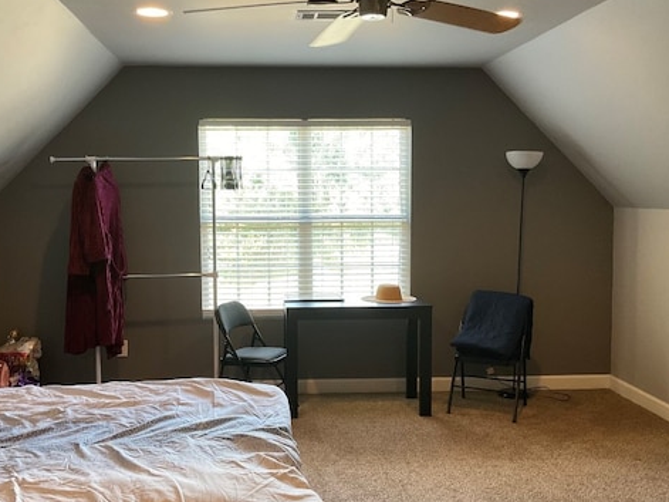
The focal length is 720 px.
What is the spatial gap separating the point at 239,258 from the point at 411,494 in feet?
7.58

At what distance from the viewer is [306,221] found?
523 centimetres

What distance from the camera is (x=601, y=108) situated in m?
4.32

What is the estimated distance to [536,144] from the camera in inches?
209

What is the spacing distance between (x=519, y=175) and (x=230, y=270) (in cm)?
221

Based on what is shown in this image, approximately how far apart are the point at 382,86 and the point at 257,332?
1.96 meters

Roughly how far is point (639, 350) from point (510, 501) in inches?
84.0

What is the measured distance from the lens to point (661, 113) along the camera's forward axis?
12.6ft

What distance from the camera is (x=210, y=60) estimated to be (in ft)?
15.5

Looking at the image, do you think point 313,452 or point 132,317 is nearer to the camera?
point 313,452

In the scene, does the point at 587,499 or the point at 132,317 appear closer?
the point at 587,499

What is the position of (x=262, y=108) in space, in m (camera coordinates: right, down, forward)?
(-0.51, -1.00, 5.06)

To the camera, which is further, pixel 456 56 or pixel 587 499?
pixel 456 56

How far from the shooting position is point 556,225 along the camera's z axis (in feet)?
17.5

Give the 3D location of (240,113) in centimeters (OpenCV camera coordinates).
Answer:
(-66, -97, 505)

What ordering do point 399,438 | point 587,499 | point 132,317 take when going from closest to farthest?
point 587,499 < point 399,438 < point 132,317

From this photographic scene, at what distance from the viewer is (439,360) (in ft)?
17.5

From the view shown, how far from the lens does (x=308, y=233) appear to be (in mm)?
5252

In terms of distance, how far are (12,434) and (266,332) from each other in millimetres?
2692

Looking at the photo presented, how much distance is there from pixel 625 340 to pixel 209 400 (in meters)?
3.44

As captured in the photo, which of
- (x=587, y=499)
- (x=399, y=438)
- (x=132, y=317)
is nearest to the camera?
(x=587, y=499)

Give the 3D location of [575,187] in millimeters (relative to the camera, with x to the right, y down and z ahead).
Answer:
(1760, -466, 5343)

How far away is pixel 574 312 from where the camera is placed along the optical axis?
5.40m
